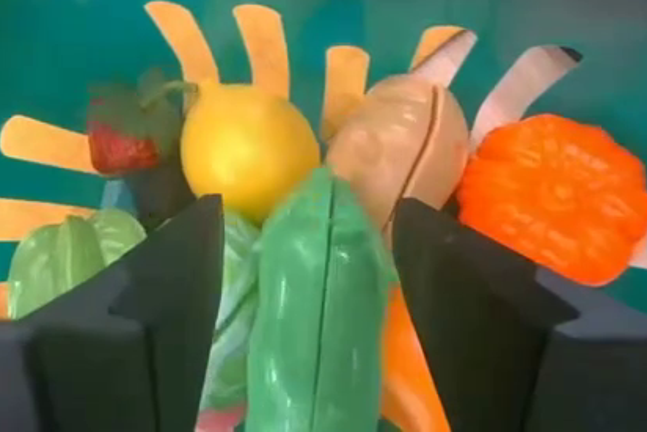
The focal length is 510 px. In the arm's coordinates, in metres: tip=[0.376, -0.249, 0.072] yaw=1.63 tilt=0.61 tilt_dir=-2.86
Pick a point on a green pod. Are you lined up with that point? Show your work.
Green pod: pixel (321, 277)
Going straight down, the gripper lands at: (310, 235)
Gap right in the picture ≈ 0.002 m
Gap up in the picture ≈ -0.010 m
Picture right, in the arm's axes = (cos(yaw), sin(yaw)) = (cos(1.63), sin(1.63)) = (-0.059, 0.998)
Picture up, in the arm's axes = (-sin(yaw), cos(yaw)) = (-0.998, -0.059)
Move = gap right * picture right + gap up * picture up = 0.002 * (-0.059, 0.998) + (-0.010) * (-0.998, -0.059) = (0.010, 0.003) m
New position = tip + move = (0.376, -0.249) + (0.010, 0.003) = (0.386, -0.246) m
Distance to move = sqrt(0.010^2 + 0.003^2) = 0.010 m
Lined up (within 0.02 m)? 0.010 < 0.02, so yes
